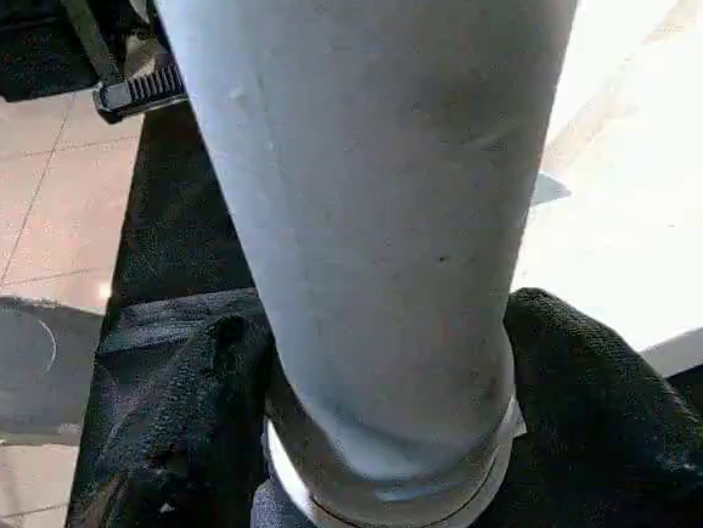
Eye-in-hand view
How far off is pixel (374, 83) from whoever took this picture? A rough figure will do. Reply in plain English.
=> Maybe 2 in.
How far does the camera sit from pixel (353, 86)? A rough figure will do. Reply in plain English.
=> About 2 in.
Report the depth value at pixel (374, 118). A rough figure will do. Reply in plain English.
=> It's 2 in away.
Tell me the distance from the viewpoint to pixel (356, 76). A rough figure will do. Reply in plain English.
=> Roughly 2 in from the viewpoint.
